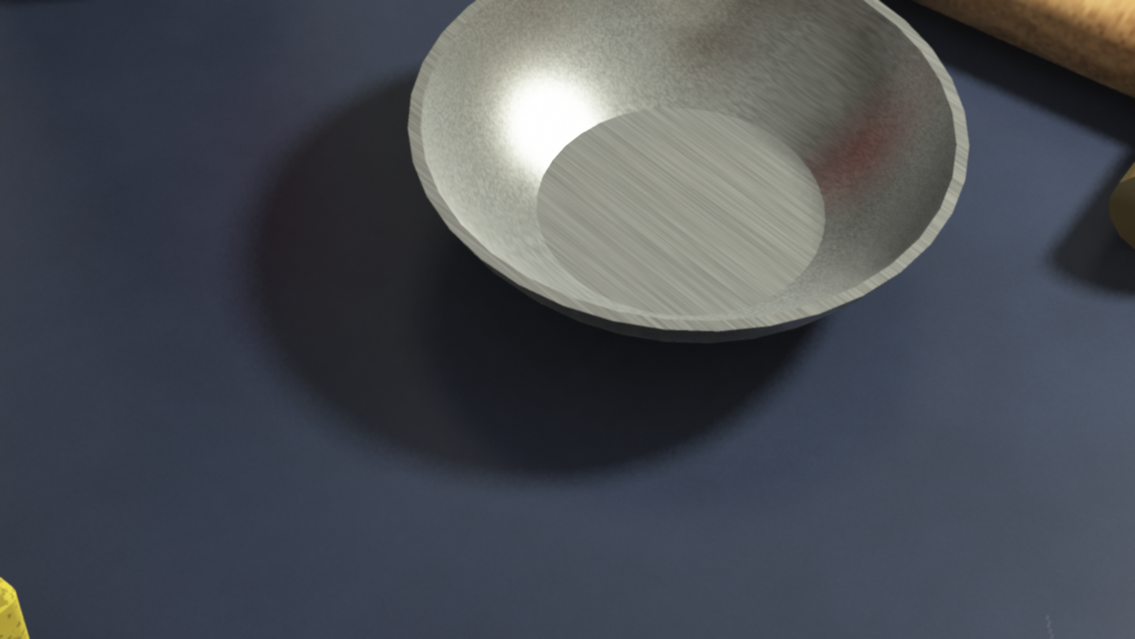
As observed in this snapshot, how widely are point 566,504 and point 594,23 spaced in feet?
0.465

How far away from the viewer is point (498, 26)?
1.846 ft

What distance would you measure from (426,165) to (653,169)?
0.070 meters

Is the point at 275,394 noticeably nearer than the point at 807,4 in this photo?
Yes

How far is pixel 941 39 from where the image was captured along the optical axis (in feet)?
1.987

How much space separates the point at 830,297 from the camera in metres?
0.519

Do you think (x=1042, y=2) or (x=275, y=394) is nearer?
(x=275, y=394)

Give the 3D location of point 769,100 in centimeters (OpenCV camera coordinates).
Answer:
(5.2, -5.7, 57.6)

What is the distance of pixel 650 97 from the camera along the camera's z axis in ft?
1.901

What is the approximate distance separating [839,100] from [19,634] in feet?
0.811

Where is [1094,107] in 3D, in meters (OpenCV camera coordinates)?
(0.140, -0.056, 0.589)

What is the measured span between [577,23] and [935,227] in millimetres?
118

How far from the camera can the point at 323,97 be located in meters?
0.585

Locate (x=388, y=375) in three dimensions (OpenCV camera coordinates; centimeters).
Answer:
(-4.2, 1.3, 52.3)

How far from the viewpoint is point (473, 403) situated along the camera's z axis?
518 mm

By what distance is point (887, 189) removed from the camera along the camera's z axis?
54.7 centimetres

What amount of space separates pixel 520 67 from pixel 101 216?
11.2cm

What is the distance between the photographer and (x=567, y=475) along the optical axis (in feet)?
1.656

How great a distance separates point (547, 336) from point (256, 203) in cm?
8.5

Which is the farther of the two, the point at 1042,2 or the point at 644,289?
the point at 1042,2

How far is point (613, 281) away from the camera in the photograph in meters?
0.539
